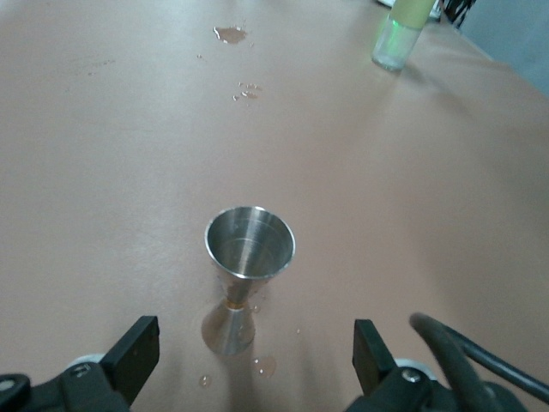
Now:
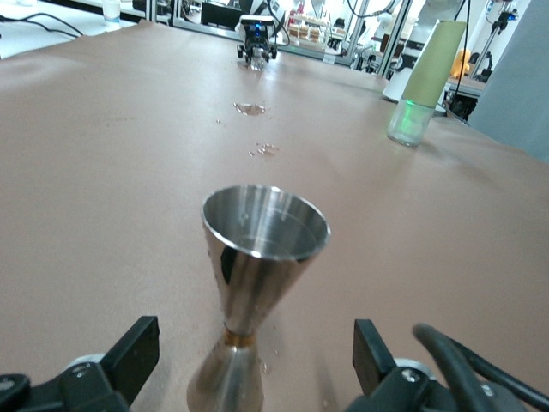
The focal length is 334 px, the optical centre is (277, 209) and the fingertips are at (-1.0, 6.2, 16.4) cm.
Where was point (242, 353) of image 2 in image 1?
[238, 311]
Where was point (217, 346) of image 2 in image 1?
[220, 306]
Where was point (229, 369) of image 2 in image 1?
[231, 320]
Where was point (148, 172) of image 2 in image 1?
[140, 131]
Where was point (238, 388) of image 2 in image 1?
[237, 329]
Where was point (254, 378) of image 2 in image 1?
[248, 323]
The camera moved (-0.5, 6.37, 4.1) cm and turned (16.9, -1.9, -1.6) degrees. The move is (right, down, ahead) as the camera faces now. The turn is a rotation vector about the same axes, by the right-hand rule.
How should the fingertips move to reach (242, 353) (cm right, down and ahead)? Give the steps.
In image 1: (238, 311)
Lens distortion: small
With the camera's turn undone = (238, 311) rotated by (-16.9, 1.9, 1.6) degrees = (239, 431)
Disparity in y = 431 - 353 = 78 px
Pixels from centre = 431 - 209 = 222 px
Depth = (focal length · move down - pixels from centre · move ahead) / disparity = (334 · 6.37 - 222 · 4.1) / 78 = (2127.58 - 910.2) / 78 = 1217.38 / 78 = 15.6 cm
Right of the camera = (x - centre x) · depth / focal length = (242 - 277) · 15.6 / 334 = -1.6 cm
Down from the camera = (y - centre y) · depth / focal length = (353 - 209) · 15.6 / 334 = 6.7 cm
From the fingertips = (right, down, depth) - fingertips = (-1.6, 6.7, 15.6) - (-1.0, 6.2, 16.4) = (-0.6, 0.5, -0.8) cm
Between the fingers? yes
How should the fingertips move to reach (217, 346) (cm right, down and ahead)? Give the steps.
In image 1: (220, 306)
Lens distortion: small
With the camera's turn undone = (220, 306) rotated by (-16.9, 1.9, 1.6) degrees = (219, 424)
Disparity in y = 424 - 346 = 78 px
Pixels from centre = 424 - 209 = 215 px
Depth = (focal length · move down - pixels from centre · move ahead) / disparity = (334 · 6.37 - 215 · 4.1) / 78 = (2127.58 - 881.5) / 78 = 1246.08 / 78 = 16.0 cm
Right of the camera = (x - centre x) · depth / focal length = (217 - 277) · 16.0 / 334 = -2.9 cm
Down from the camera = (y - centre y) · depth / focal length = (346 - 209) · 16.0 / 334 = 6.6 cm
From the fingertips = (right, down, depth) - fingertips = (-2.9, 6.6, 16.0) - (-1.0, 6.2, 16.4) = (-1.9, 0.4, -0.4) cm
Between the fingers? yes
